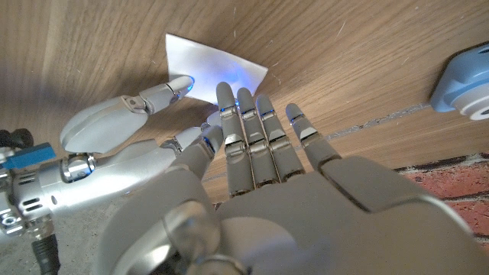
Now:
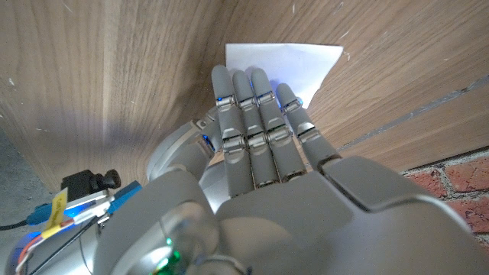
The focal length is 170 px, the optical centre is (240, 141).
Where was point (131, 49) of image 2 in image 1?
[81, 22]
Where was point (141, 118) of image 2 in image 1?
[88, 88]
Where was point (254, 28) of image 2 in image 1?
[202, 39]
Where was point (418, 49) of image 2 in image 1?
[328, 89]
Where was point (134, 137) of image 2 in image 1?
[77, 105]
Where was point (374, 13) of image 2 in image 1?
[295, 55]
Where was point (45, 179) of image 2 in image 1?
out of view
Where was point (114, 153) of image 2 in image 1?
[52, 118]
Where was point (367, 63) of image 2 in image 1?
[294, 90]
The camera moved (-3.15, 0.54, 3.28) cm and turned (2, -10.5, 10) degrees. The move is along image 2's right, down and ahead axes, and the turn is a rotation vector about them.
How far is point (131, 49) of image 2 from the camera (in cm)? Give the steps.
Same point in image 1: (81, 22)
Lens distortion: small, but non-square pixels can throw off triangulation
Estimated depth ≈ 14.6 cm
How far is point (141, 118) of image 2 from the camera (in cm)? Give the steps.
Same point in image 1: (88, 88)
Lens distortion: small
With the camera's turn undone = (88, 88) rotated by (-2, 10.5, -10) degrees = (132, 122)
Parallax in x = 132 - 141 = -9 px, too small to triangulate
Estimated depth ≈ 21.8 cm
